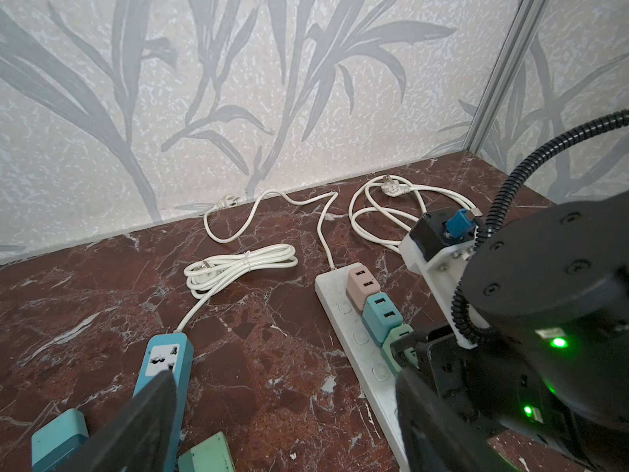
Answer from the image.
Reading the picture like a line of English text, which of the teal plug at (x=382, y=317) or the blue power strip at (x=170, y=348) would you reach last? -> the teal plug
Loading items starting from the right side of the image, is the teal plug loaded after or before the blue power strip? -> before
